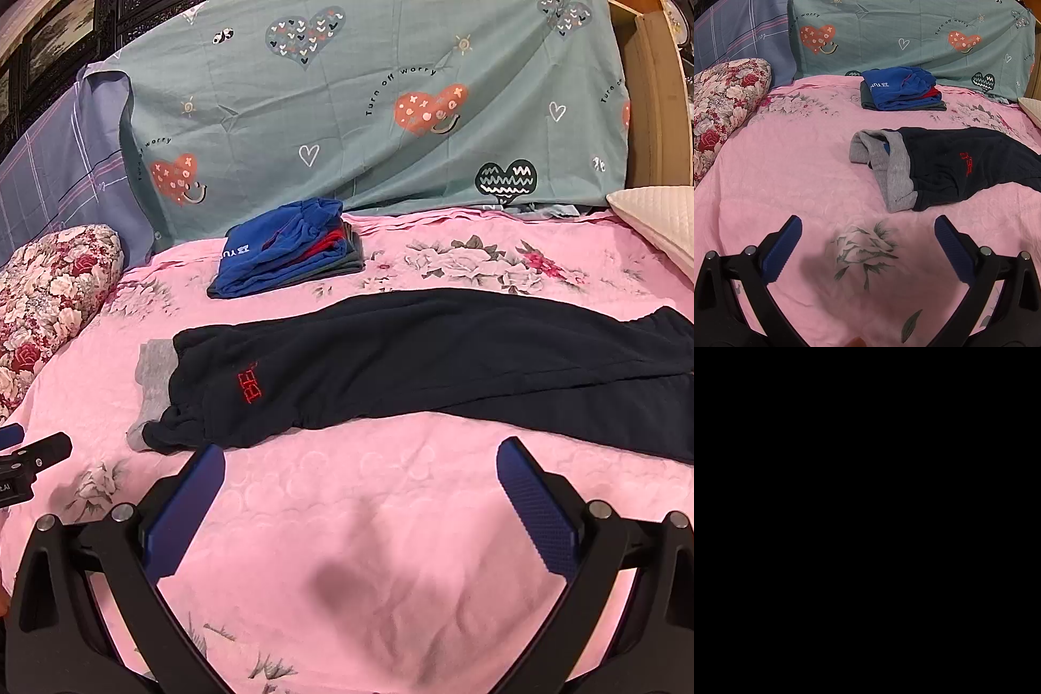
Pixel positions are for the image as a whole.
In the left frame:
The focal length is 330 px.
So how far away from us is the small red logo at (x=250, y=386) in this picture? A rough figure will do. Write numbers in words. Two hundred sixty-three millimetres
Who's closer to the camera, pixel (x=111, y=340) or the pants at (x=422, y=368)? The pants at (x=422, y=368)
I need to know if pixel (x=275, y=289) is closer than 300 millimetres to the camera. No
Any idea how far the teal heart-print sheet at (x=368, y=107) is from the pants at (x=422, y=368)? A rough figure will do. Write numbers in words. Five hundred sixty-seven millimetres
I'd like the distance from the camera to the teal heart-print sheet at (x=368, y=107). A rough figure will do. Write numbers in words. Five hundred thirty-five millimetres
